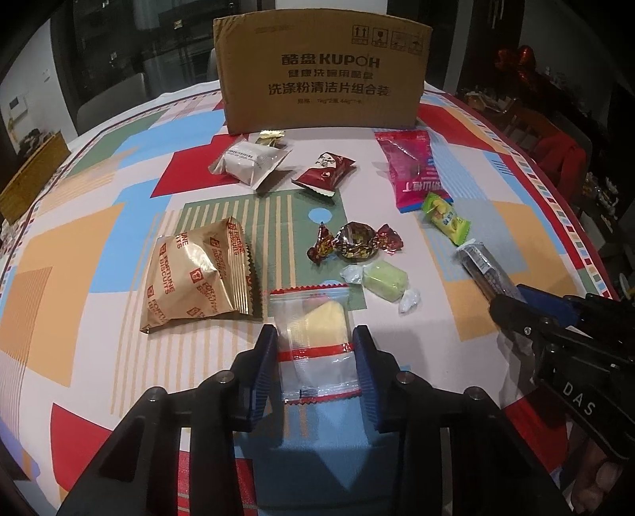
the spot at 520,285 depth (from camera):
127 mm
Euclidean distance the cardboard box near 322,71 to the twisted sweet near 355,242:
196 mm
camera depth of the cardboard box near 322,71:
193 mm
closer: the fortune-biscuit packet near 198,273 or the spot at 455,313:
the fortune-biscuit packet near 198,273
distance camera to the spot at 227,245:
130 mm
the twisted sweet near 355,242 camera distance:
147 mm
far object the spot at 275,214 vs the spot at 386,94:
the spot at 386,94
